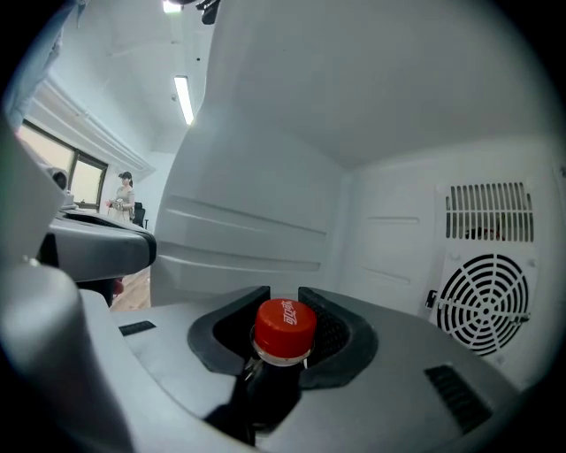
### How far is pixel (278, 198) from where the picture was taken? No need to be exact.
It's about 6 in away.

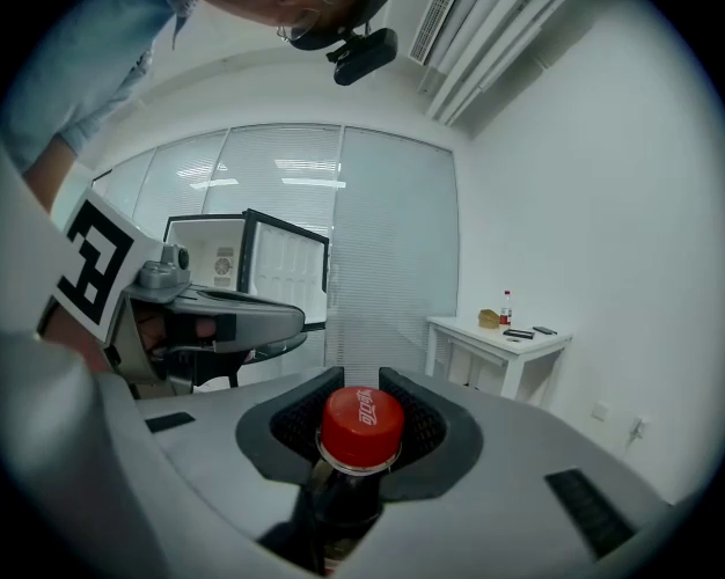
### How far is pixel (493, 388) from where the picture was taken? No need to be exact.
It's about 46 in away.

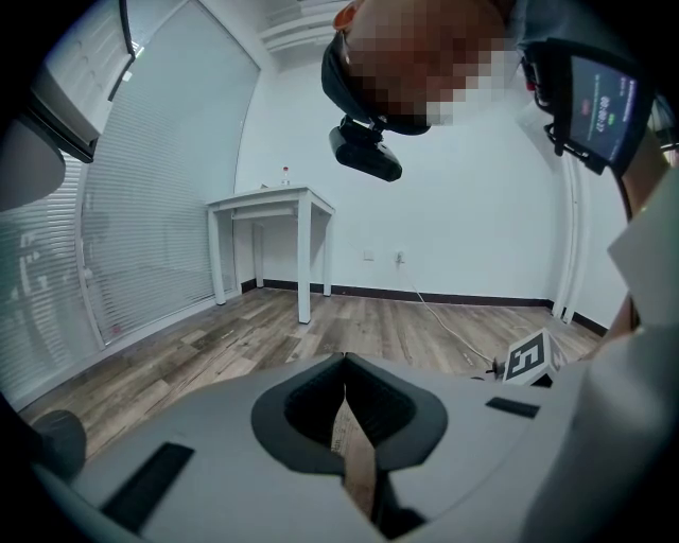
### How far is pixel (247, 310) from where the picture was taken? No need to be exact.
It's about 39 in away.

